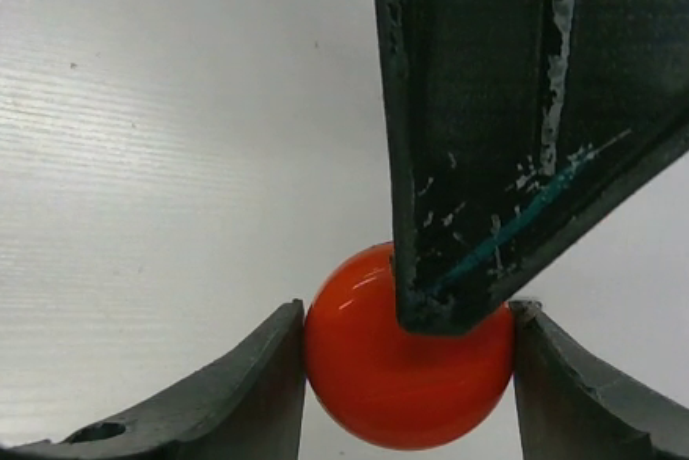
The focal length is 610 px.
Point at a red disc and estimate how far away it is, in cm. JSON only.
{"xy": [401, 390], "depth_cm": 13.3}
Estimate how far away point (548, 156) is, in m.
0.091
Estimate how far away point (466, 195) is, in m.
0.095
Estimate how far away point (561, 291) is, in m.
0.383
